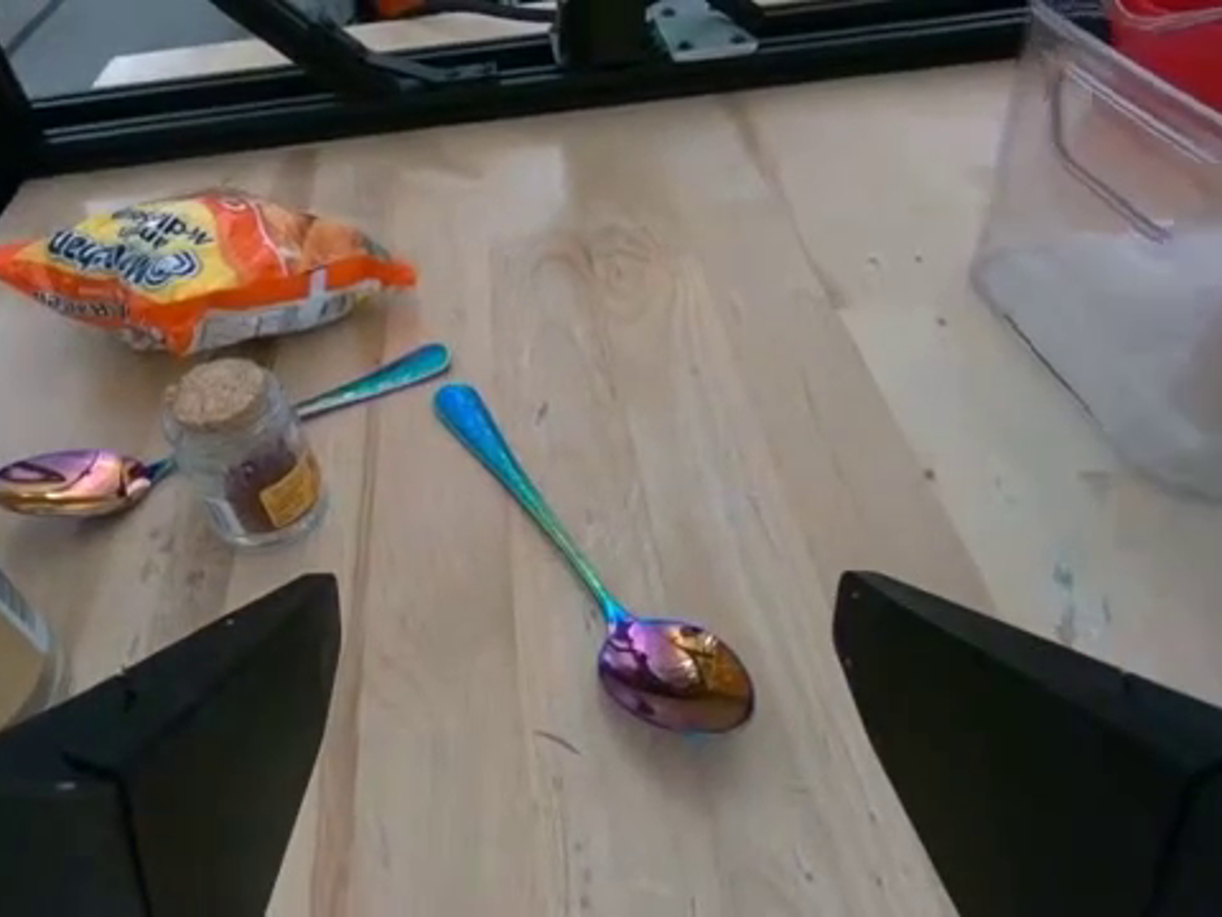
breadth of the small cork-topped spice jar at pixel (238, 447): 0.036 meters.
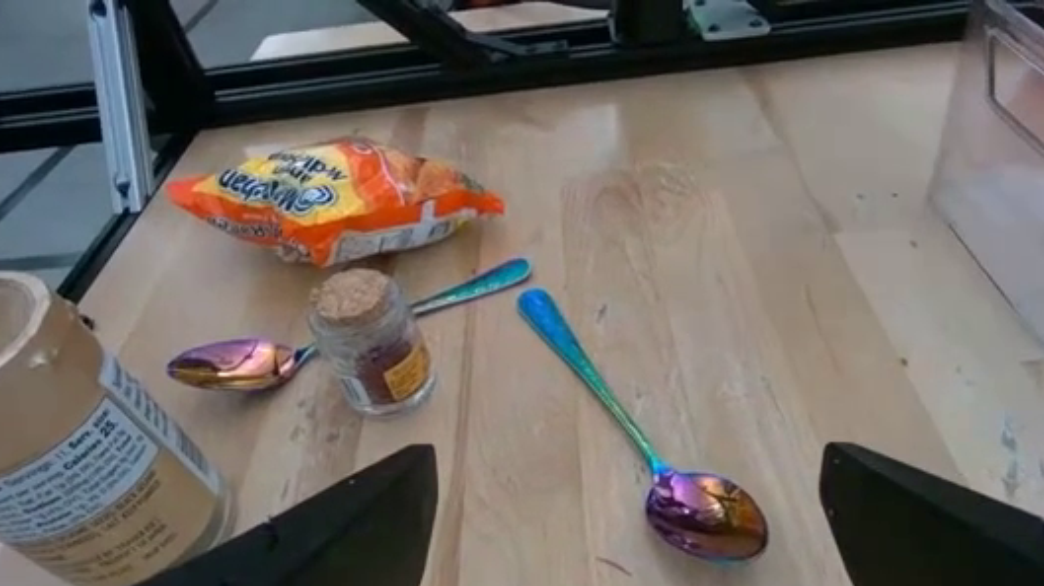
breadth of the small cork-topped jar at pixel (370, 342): 0.038 meters.
